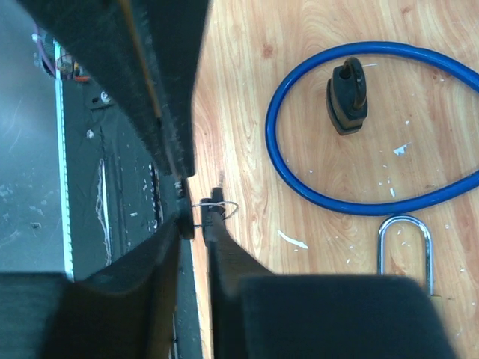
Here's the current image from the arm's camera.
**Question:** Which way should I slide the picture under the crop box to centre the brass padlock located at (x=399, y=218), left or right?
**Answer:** left

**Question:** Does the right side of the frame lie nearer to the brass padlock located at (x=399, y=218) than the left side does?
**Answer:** yes

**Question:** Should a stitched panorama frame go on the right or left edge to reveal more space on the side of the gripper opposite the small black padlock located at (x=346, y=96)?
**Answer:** left

